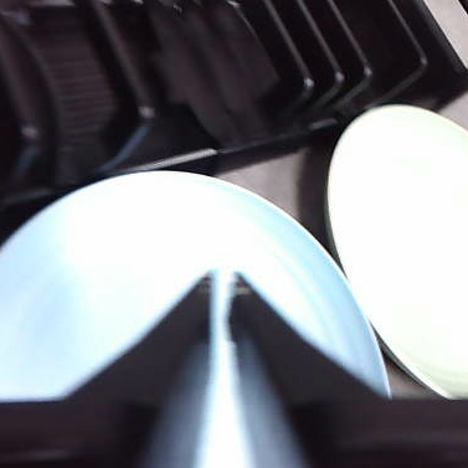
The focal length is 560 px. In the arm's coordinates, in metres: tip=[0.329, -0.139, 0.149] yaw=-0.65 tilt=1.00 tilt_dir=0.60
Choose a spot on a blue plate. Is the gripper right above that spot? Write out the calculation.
Blue plate: pixel (127, 251)
Spot straight below the gripper: (80, 403)
Gap right in the picture ≈ 0.012 m
Gap up in the picture ≈ 0.070 m
Picture right, in the arm's axes = (cos(yaw), sin(yaw)) = (cos(-0.65), sin(-0.65)) = (0.796, -0.605)
Picture up, in the arm's axes = (-sin(yaw), cos(yaw)) = (0.605, 0.796)
Move = gap right × picture right + gap up × picture up = 0.012 × (0.796, -0.605) + 0.070 × (0.605, 0.796) = (0.052, 0.048) m
Target = tip + move = (0.329, -0.139) + (0.052, 0.048) = (0.381, -0.091) m
Length of the move = √(0.052² + 0.048²) = 0.071 m
Lined up (within 0.02 m)? 0.071 ≥ 0.02, so no
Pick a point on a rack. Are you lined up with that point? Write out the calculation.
Rack: pixel (63, 91)
Spot straight below the gripper: (80, 403)
Gap right in the picture ≈ -0.033 m
Gap up in the picture ≈ 0.133 m
Picture right, in the arm's axes = (cos(yaw), sin(yaw)) = (cos(-0.65), sin(-0.65)) = (0.796, -0.605)
Picture up, in the arm's axes = (-sin(yaw), cos(yaw)) = (0.605, 0.796)
Move = gap right × picture right + gap up × picture up = -0.033 × (0.796, -0.605) + 0.133 × (0.605, 0.796) = (0.054, 0.126) m
Target = tip + move = (0.329, -0.139) + (0.054, 0.126) = (0.383, -0.013) m
Length of the move = √(0.054² + 0.126²) = 0.137 m
Lined up (within 0.02 m)? 0.137 ≥ 0.02, so no
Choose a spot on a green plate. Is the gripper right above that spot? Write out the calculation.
Green plate: pixel (451, 238)
Spot straight below the gripper: (80, 403)
Gap right in the picture ≈ 0.243 m
Gap up in the picture ≈ 0.126 m
Picture right, in the arm's axes = (cos(yaw), sin(yaw)) = (cos(-0.65), sin(-0.65)) = (0.796, -0.605)
Picture up, in the arm's axes = (-sin(yaw), cos(yaw)) = (0.605, 0.796)
Move = gap right × picture right + gap up × picture up = 0.243 × (0.796, -0.605) + 0.126 × (0.605, 0.796) = (0.270, -0.047) m
Target = tip + move = (0.329, -0.139) + (0.270, -0.047) = (0.599, -0.186) m
Length of the move = √(0.270² + (-0.047)²) = 0.274 m
Lined up (within 0.02 m)? 0.274 ≥ 0.02, so no
